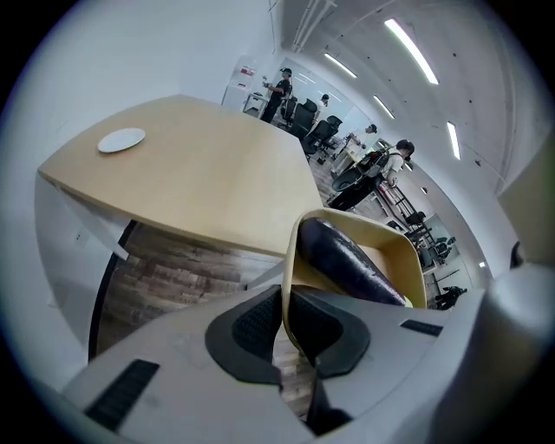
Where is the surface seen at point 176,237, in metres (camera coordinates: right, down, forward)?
(-0.707, 0.103, 0.764)

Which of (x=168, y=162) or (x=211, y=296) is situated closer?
(x=168, y=162)

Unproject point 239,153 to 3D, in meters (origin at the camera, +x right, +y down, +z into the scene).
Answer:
(-0.129, -0.224, 0.391)

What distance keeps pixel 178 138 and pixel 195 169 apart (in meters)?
0.175

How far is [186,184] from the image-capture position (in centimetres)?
23.5

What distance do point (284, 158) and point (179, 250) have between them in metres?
0.840

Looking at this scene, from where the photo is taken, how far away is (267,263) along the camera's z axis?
3.249 feet

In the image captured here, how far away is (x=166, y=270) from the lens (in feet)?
2.051

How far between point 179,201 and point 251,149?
340 mm

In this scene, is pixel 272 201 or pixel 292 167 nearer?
pixel 272 201

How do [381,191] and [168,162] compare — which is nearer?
[168,162]

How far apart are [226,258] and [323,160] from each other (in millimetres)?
3369

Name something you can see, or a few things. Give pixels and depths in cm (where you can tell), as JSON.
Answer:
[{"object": "dark purple eggplant", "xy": [351, 258]}, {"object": "white disc", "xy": [121, 140]}, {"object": "light wooden table", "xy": [208, 173], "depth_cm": 28.0}, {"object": "yellow container", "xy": [409, 253]}]

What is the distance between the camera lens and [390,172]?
4.019 ft

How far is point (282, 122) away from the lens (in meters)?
3.869

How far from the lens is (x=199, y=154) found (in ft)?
0.992

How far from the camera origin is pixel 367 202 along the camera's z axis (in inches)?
129.73

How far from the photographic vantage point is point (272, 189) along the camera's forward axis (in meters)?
0.359
